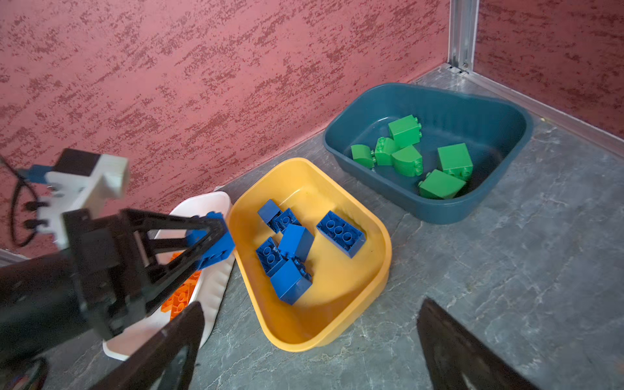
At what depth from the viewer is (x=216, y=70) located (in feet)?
1.319

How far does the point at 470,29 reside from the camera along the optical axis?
427 mm

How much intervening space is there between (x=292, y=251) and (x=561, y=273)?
276 mm

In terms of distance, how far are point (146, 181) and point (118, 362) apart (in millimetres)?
336

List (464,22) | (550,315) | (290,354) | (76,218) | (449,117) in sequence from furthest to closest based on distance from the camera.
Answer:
(464,22), (449,117), (290,354), (550,315), (76,218)

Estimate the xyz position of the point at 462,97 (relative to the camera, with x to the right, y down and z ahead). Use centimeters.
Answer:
(20.7, -11.5, 29.3)

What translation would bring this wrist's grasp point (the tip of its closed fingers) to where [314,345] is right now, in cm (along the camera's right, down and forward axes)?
(0.6, 8.0, 10.1)

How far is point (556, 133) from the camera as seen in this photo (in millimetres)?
278

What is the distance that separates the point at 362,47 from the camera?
0.434 m

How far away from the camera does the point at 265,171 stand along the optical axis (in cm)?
50.1

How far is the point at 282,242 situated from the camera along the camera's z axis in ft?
1.043

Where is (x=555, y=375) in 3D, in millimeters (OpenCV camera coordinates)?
(196, 138, 173)

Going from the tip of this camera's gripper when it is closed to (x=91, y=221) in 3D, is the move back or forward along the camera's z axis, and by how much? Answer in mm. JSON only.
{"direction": "forward", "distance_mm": 51}

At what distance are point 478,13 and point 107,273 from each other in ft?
2.063

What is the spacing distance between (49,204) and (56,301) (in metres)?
0.077

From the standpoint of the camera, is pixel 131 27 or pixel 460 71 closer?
pixel 131 27

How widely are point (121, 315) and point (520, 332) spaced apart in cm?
32.0

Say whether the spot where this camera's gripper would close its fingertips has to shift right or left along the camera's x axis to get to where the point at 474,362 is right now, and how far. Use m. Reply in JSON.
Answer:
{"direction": "right", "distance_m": 0.048}

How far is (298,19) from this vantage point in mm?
382

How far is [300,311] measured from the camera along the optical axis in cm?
28.1

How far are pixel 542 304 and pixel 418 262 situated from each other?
104mm

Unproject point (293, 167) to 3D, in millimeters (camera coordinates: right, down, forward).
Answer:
(-25, -35, 376)

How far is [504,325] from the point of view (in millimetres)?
201

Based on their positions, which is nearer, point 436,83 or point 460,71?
point 436,83

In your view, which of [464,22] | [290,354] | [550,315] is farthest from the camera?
[464,22]

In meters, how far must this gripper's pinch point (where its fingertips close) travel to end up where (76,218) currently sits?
0.159

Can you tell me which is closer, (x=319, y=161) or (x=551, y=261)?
(x=551, y=261)
